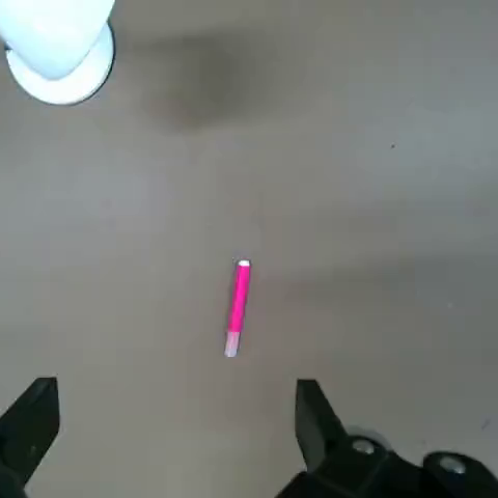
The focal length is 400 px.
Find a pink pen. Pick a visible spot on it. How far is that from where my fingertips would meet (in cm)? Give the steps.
Where the fingertips would meet: at (179, 385), depth: about 15.6 cm
Pink pen: at (242, 280), depth: about 52.8 cm
Forward = object depth - fingertip depth = 52.8 - 15.6 = 37.2 cm
Right of the fingertips: about 6.2 cm
Down from the fingertips: about -1.7 cm
Distance = sqrt(forward^2 + right^2 + down^2) = sqrt(37.2^2 + 6.2^2 + (-1.7)^2) = 37.8 cm
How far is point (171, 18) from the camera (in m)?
0.505
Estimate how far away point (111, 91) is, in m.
0.521
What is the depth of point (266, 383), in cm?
55.4
